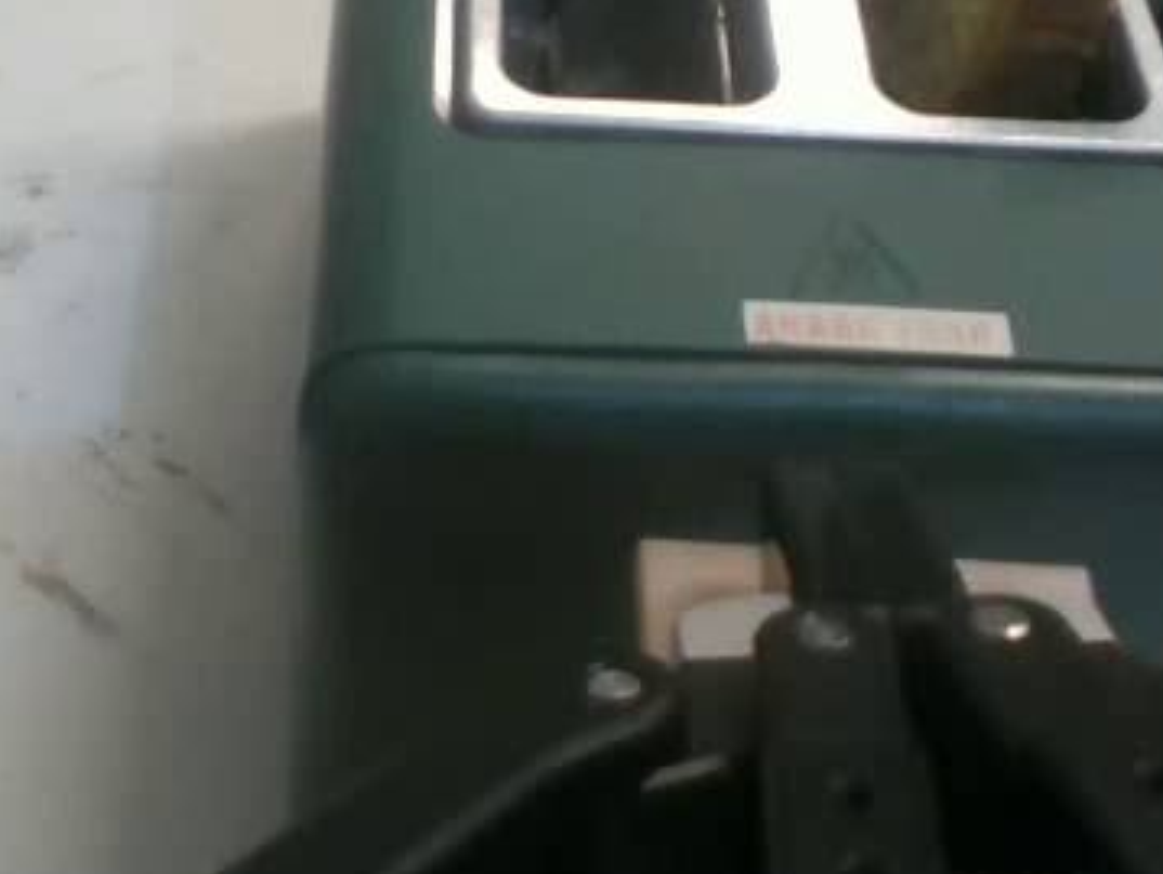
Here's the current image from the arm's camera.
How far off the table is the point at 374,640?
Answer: Its height is 11.2 cm.
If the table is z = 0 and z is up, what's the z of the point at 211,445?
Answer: Its height is 0.0 cm.
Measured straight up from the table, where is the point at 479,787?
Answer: Its height is 20.6 cm.
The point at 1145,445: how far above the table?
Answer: It's 15.2 cm up.
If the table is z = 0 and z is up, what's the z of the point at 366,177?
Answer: It's 15.5 cm up.
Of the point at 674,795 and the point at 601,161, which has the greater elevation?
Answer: The point at 674,795 is higher.
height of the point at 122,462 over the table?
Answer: Its height is 0.0 cm.
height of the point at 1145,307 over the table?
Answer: It's 15.7 cm up.
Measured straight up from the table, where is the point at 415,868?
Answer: Its height is 20.9 cm.
